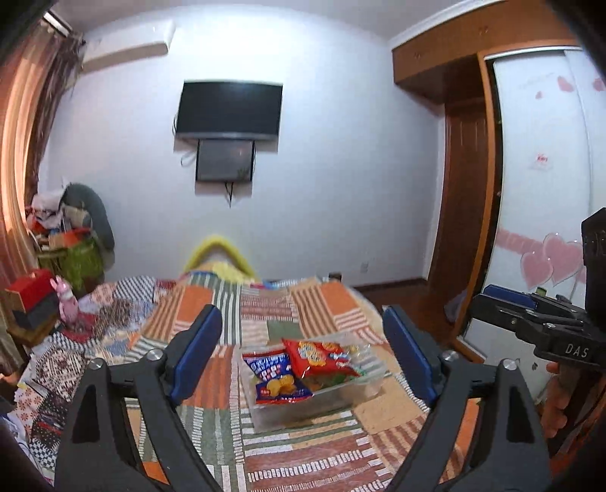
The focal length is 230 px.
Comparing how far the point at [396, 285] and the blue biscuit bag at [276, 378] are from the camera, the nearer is the blue biscuit bag at [276, 378].
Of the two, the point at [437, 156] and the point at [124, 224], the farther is the point at [437, 156].
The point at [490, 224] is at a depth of 1.04 metres.
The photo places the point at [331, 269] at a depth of 2.00 metres.
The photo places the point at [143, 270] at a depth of 1.49 metres.
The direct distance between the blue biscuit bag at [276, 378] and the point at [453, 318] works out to 1.83 metres.
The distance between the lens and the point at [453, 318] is 1.55 metres.
